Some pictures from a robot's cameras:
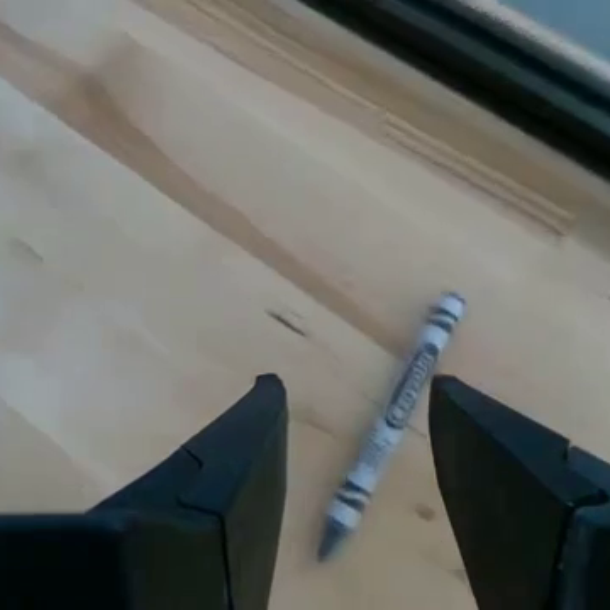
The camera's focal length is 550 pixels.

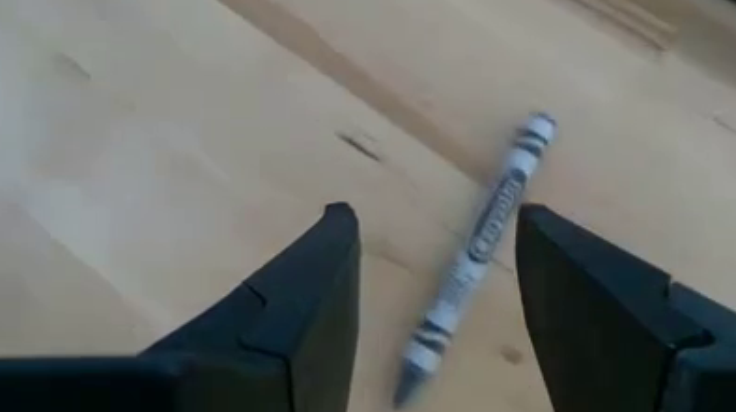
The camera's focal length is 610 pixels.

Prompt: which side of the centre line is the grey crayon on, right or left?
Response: Right.

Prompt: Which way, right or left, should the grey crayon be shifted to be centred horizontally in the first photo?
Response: Left.

